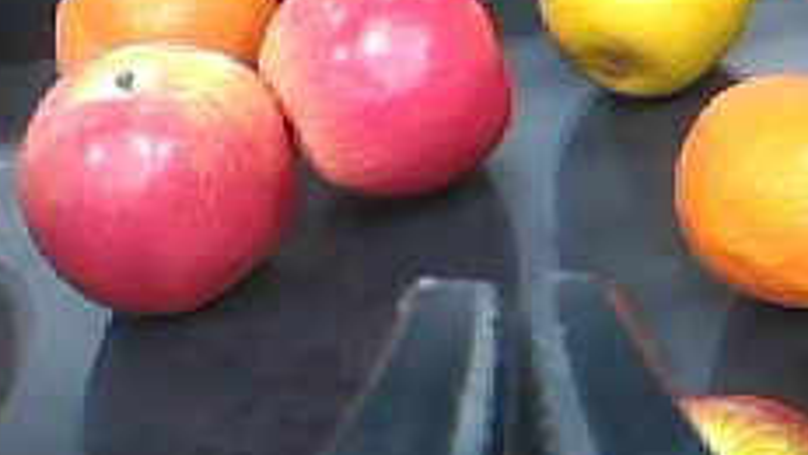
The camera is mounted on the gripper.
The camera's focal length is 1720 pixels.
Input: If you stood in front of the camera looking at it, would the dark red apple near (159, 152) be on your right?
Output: yes
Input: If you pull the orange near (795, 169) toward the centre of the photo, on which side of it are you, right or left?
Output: left
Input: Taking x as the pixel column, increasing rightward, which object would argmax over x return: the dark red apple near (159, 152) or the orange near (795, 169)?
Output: the orange
